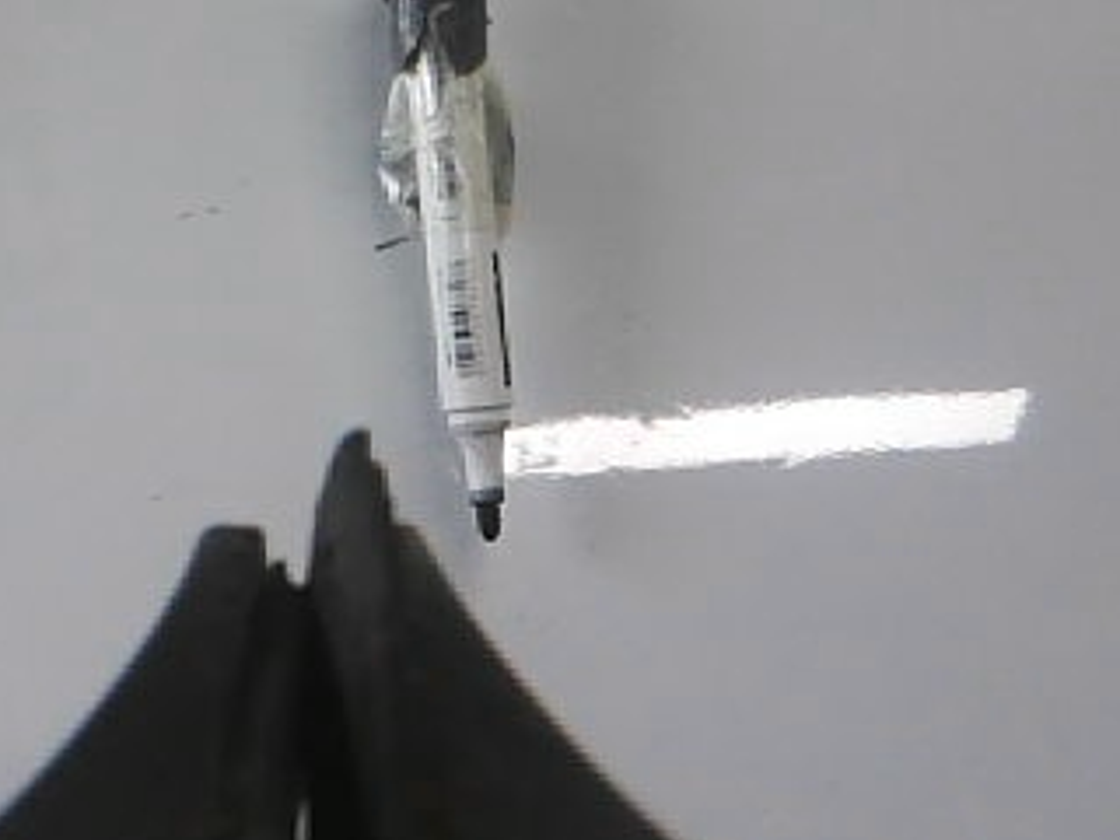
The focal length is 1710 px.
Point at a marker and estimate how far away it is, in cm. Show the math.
Position in the image: (442, 148)
Edges: (400, 208), (509, 208)
Size in the image = 509 - 400 = 109 px
True size ≈ 2.3 cm
Depth = focal length × true size / size in the image = 1710 × 2.3 / 109 = 36.1 cm
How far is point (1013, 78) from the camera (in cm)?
37.8
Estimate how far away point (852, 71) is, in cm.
37.9
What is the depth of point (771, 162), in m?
0.376
